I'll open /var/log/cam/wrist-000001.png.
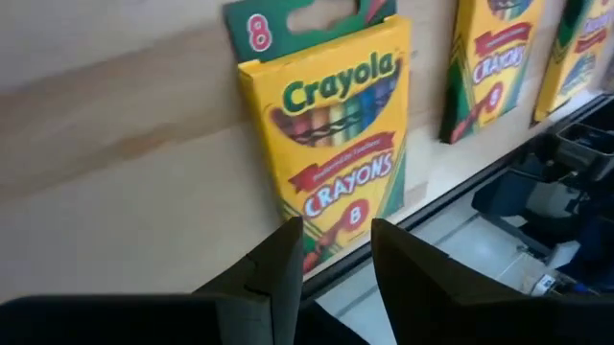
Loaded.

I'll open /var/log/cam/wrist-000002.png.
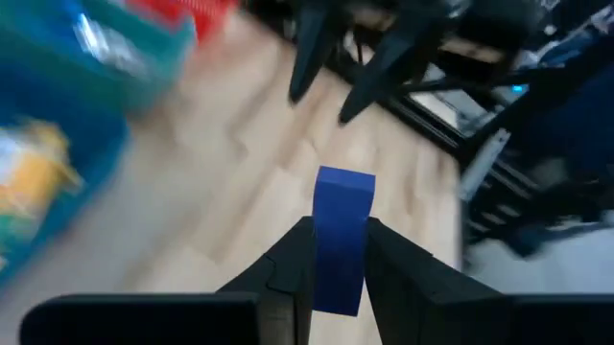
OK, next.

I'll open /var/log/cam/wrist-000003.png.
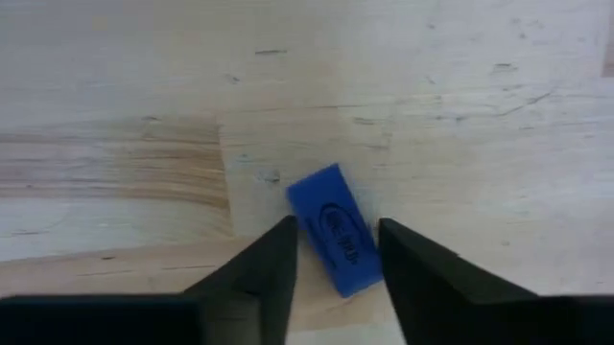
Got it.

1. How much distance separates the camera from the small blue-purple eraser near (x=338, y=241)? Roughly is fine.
around 10 cm
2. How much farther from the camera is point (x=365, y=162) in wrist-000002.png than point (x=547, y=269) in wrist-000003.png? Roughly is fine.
38 cm
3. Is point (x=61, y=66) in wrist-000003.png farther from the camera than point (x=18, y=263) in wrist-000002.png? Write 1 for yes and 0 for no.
0
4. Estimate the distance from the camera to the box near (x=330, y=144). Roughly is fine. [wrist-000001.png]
around 12 cm
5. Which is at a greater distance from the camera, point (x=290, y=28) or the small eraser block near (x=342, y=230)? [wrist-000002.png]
point (x=290, y=28)
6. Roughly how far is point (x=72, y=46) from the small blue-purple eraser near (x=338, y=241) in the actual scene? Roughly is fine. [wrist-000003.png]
around 9 cm
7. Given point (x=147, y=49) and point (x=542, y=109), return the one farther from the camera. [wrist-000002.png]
point (x=542, y=109)
